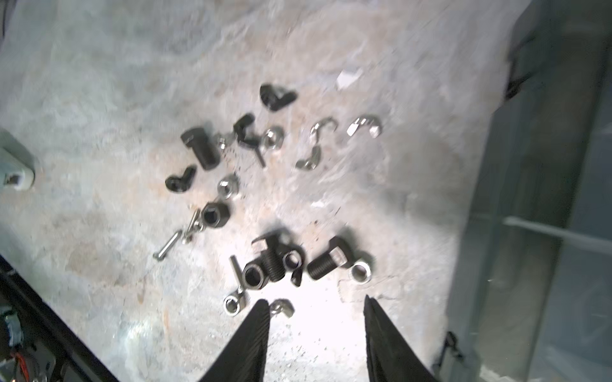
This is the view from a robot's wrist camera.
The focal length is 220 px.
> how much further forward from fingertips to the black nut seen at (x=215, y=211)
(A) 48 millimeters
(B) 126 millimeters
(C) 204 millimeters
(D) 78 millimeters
B
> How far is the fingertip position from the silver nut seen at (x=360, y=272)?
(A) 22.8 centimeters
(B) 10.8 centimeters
B
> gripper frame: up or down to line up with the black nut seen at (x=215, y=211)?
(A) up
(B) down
B
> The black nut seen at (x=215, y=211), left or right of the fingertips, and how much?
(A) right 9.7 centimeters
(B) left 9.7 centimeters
B
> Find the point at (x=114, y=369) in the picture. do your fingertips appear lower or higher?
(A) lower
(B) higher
B
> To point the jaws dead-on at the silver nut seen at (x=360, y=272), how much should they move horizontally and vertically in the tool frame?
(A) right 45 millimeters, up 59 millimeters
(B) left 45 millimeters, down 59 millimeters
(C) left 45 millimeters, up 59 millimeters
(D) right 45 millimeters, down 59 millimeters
D
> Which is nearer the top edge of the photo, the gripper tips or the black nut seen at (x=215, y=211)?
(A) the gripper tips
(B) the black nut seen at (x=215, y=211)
B
